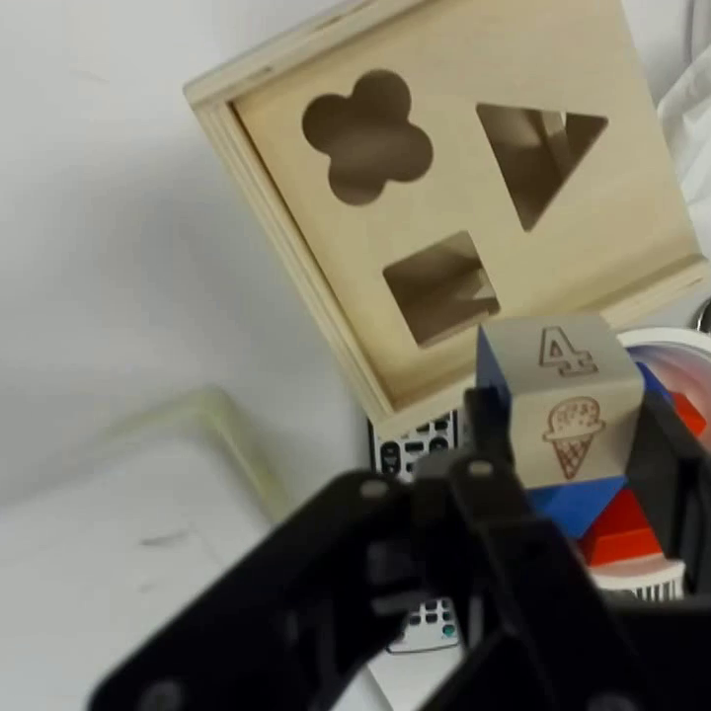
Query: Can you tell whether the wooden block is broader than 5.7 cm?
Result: nope
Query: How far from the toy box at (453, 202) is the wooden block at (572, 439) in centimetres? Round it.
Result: 13 cm
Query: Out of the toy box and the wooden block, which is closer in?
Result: the wooden block
